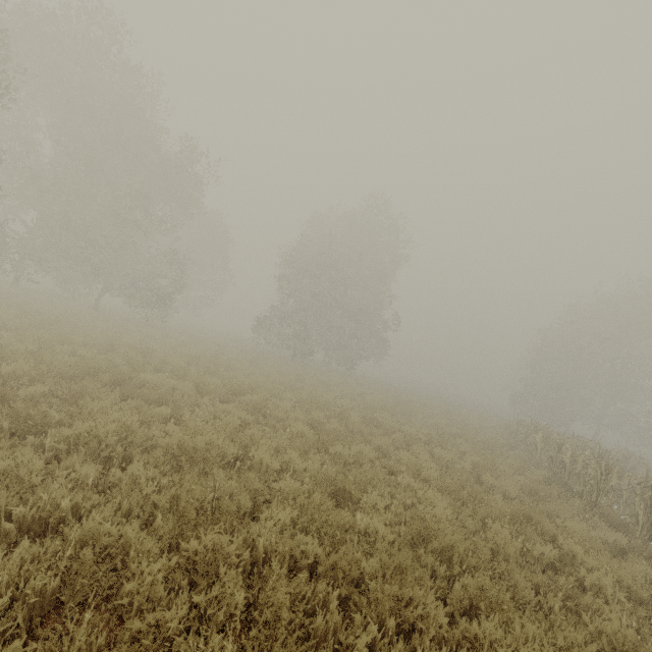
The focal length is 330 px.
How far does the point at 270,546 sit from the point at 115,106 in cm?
2770

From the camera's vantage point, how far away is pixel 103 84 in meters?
20.2

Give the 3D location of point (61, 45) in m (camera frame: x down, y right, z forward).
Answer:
(-17.02, -16.03, 19.77)

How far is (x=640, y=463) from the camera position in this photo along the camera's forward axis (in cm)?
1927

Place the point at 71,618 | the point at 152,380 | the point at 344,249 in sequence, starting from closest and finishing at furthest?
the point at 71,618 → the point at 152,380 → the point at 344,249

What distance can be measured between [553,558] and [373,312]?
87.2 ft

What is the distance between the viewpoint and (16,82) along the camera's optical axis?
20000mm

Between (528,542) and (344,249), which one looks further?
(344,249)

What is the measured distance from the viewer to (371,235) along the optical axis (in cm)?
3472

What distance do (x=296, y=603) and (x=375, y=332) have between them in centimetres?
3061

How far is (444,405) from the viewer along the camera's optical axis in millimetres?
28781

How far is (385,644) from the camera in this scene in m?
3.12

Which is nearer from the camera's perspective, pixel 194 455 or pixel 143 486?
pixel 143 486

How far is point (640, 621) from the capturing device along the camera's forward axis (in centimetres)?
461

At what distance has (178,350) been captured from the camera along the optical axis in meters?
16.3

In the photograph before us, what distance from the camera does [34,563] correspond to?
2777 mm

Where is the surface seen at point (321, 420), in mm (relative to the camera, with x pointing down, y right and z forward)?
(3261, -159, 11281)

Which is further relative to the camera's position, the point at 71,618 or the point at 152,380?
the point at 152,380

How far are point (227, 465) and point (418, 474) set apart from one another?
4.62 metres

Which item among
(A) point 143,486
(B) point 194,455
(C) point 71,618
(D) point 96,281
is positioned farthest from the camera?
(D) point 96,281

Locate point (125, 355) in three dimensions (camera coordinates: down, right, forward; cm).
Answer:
(101, -697, 1134)

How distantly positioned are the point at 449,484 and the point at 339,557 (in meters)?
4.71
